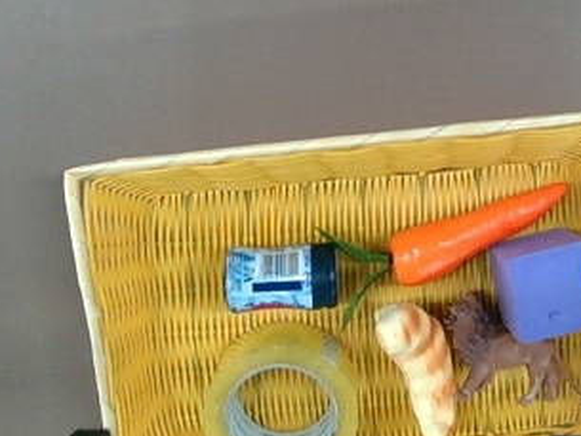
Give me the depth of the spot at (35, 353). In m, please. It's about 0.602m away.
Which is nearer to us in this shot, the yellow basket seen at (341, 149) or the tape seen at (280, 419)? the yellow basket
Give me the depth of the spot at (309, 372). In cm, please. Around 53.1cm.
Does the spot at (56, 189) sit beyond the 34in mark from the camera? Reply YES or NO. NO
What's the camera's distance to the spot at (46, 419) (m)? It's about 0.613m away.
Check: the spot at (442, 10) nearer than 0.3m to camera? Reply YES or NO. NO
